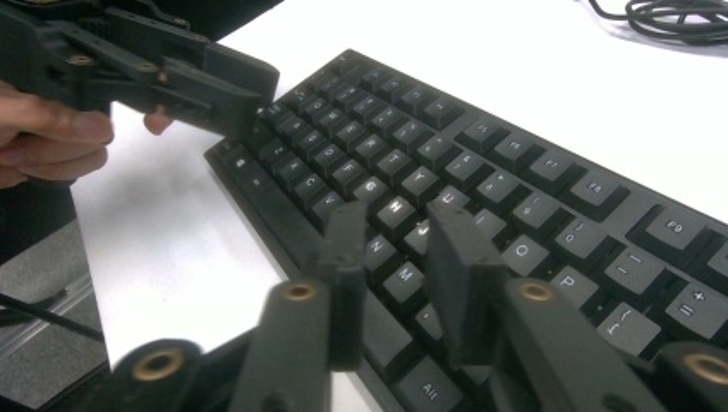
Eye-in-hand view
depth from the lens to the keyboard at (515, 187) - 16 centimeters
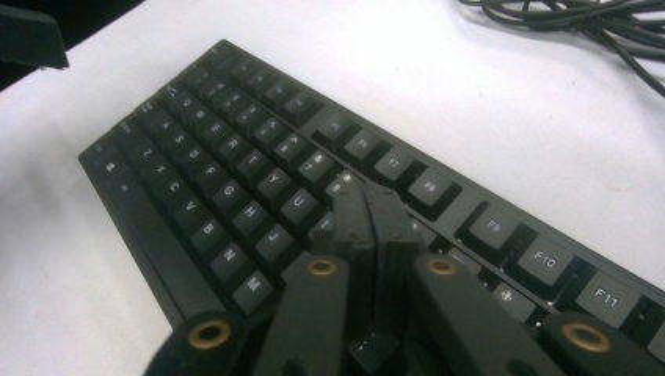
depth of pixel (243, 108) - 20 centimeters
